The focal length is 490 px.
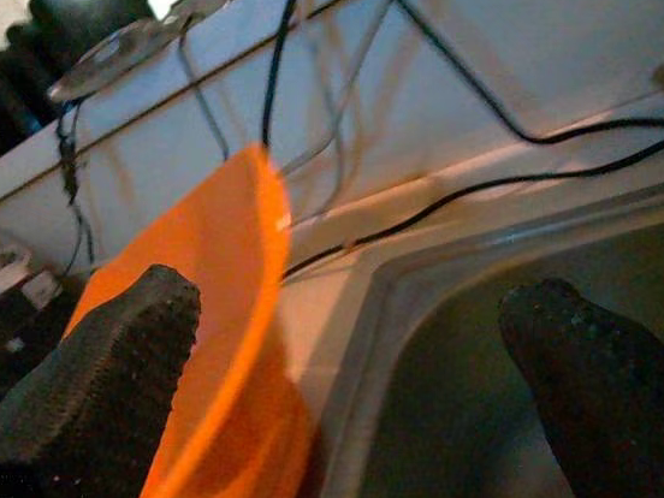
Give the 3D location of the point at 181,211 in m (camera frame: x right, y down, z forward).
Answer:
(-0.084, -0.021, 0.262)

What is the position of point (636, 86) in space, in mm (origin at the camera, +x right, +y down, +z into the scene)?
(224, -120, 356)

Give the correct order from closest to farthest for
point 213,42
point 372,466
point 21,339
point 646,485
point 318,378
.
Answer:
1. point 646,485
2. point 372,466
3. point 318,378
4. point 213,42
5. point 21,339

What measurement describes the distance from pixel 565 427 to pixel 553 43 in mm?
351

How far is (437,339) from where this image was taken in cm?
32.7

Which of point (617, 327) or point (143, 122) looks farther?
point (143, 122)

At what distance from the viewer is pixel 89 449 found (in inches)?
2.36

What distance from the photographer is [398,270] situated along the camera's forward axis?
1.269ft

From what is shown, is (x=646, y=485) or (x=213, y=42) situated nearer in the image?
(x=646, y=485)

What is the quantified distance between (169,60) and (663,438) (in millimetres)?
444

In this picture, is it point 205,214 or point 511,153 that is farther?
point 511,153

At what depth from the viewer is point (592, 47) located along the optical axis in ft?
1.149

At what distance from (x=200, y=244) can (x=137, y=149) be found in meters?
0.282

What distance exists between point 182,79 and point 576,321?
0.416 meters

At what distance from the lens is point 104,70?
0.405 meters

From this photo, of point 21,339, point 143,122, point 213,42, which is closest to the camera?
point 213,42

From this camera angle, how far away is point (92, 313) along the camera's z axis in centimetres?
7.9

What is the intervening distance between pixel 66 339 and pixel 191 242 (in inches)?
7.67

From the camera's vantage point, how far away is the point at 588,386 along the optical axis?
74 millimetres

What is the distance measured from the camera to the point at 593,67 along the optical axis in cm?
35.7

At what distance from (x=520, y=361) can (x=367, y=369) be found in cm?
21.6

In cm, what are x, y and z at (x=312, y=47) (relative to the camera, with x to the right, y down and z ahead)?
(-1.7, -16.4, 39.0)

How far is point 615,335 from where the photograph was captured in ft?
0.248
